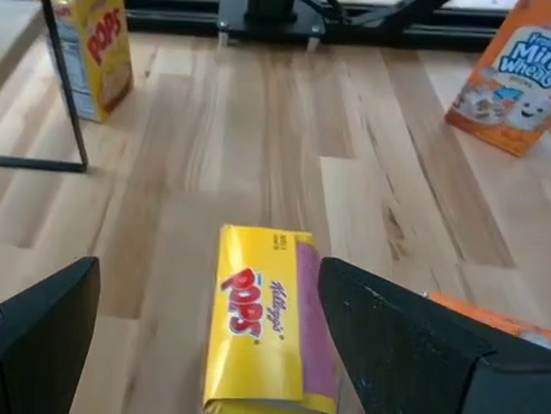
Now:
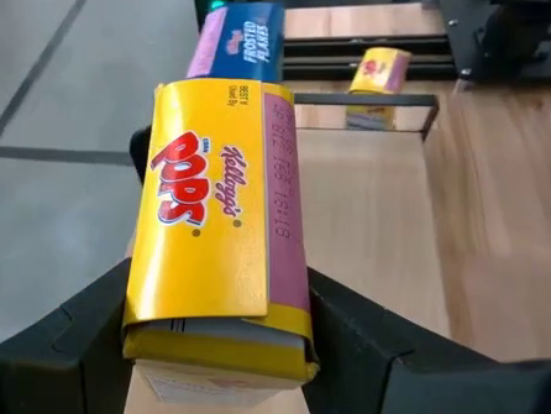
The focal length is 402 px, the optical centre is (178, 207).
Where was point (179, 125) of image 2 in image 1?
moved
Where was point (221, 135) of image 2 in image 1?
moved
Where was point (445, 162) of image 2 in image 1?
[186, 105]
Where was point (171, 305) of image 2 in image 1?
moved
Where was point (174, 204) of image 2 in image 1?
moved
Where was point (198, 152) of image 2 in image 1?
moved
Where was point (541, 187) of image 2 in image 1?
[268, 130]
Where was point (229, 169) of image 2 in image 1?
moved
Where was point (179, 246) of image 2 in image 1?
moved
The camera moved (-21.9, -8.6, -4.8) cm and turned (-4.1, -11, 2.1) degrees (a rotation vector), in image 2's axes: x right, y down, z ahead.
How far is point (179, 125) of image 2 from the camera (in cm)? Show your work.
Same point in image 1: it moved, so can't triangulate
Depth ≈ 9.7 cm
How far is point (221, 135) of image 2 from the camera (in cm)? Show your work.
Same point in image 1: it moved, so can't triangulate
Depth ≈ 9.4 cm
